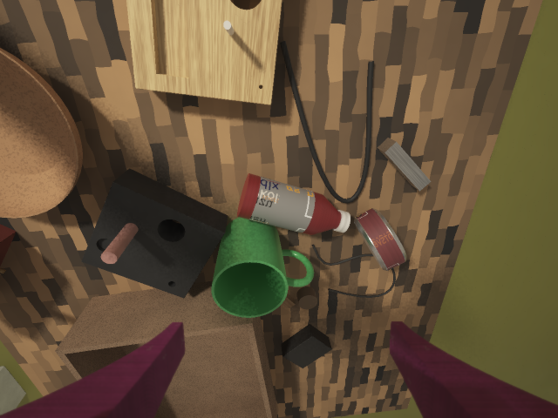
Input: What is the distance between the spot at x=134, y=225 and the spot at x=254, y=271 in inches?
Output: 7
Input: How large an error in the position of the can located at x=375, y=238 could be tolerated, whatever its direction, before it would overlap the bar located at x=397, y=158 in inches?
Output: 2
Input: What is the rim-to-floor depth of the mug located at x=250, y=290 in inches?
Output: 4
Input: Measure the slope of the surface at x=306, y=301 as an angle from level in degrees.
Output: 1
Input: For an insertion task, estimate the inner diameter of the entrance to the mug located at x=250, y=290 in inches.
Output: 3
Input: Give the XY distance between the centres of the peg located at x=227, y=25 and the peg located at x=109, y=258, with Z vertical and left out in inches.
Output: 10
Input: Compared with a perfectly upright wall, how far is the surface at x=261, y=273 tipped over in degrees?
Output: 1
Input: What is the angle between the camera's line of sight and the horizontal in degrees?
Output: 62
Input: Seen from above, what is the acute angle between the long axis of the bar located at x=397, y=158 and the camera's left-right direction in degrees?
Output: 43
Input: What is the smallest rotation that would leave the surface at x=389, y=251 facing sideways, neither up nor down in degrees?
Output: 76
